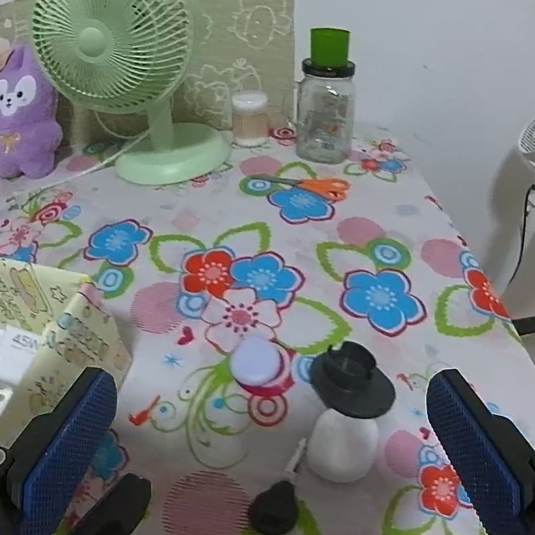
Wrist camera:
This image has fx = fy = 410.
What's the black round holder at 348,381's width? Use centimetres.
roughly 5 centimetres
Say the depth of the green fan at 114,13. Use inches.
roughly 13 inches
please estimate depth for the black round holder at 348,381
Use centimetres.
roughly 27 centimetres
